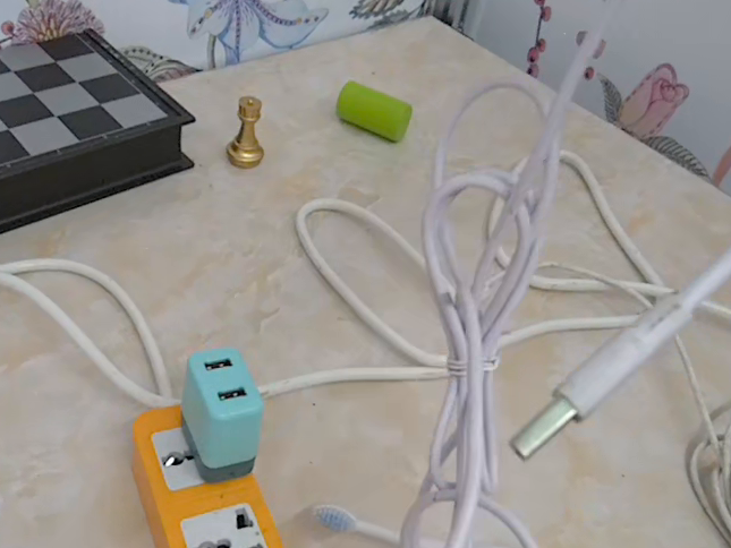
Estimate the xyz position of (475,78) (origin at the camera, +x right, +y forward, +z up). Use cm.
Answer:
(9.8, 78.2, 17.0)

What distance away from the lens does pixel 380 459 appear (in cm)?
41.2

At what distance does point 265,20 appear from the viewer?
0.773m

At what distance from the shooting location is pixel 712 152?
2.562ft

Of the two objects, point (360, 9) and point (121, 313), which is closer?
point (121, 313)

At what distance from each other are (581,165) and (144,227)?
365 mm

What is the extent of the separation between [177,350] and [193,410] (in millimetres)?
111

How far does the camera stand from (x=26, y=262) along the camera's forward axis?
466 millimetres

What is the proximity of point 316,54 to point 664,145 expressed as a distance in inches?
13.75

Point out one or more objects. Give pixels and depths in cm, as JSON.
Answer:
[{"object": "green cylinder", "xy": [373, 111], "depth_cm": 65.7}, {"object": "teal USB adapter", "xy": [221, 411], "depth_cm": 31.9}]

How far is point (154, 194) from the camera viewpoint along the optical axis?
555 millimetres

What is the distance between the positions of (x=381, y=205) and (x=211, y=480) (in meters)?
0.299

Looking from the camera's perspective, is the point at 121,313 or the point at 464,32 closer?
the point at 121,313

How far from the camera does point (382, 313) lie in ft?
1.647

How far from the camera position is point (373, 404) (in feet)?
1.448

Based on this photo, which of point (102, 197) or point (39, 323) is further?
point (102, 197)

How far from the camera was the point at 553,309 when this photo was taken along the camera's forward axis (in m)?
0.536

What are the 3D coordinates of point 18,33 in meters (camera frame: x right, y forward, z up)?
(-0.279, 0.601, 0.177)
